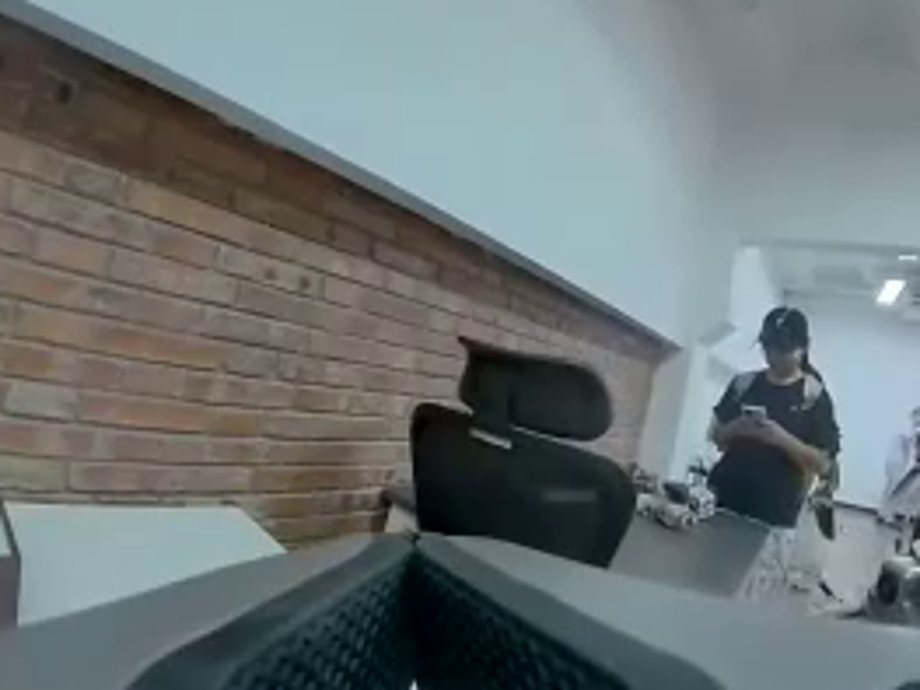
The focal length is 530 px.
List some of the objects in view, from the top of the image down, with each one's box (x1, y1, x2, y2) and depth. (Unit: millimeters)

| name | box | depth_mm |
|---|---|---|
| black cap | [759, 305, 808, 354] | 1678 |
| black office chair | [409, 340, 637, 567] | 942 |

